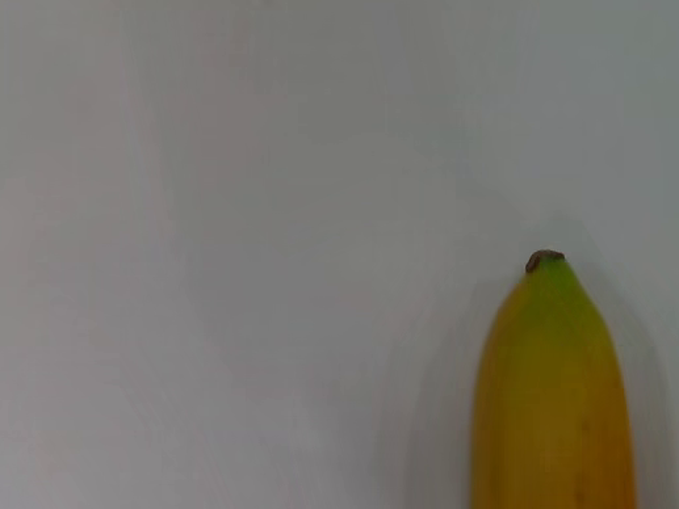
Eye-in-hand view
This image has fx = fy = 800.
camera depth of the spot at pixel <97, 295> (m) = 0.240
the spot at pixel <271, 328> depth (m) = 0.235
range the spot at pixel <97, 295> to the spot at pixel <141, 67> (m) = 0.072
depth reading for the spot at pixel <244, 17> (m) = 0.252
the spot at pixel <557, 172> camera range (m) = 0.247
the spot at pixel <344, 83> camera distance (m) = 0.246
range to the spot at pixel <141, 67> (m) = 0.251
